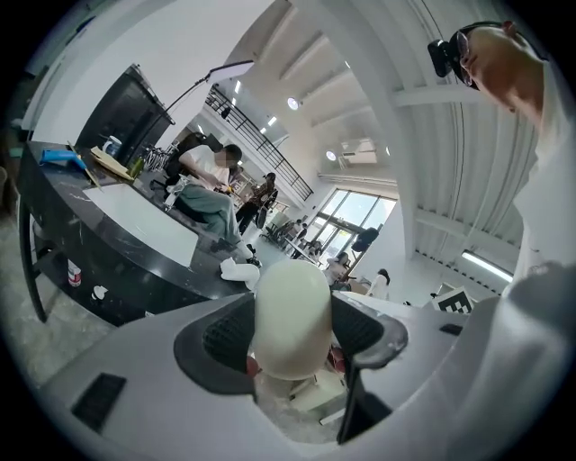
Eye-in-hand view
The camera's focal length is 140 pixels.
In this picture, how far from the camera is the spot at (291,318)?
I'd say 0.08 metres.

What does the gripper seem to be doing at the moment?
It seems to be holding a smooth, pale rounded object between its black jaws.

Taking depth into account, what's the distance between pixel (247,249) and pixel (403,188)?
~2.19 metres

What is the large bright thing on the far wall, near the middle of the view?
A big window with several panes

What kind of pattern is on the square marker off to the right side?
It has a bold black and white pattern of blocky shapes.

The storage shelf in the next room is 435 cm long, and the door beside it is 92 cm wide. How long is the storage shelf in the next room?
435 cm

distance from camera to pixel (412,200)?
It's roughly 1.63 metres from the lens.

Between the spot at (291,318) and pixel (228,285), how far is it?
The distance is about 0.42 metres.

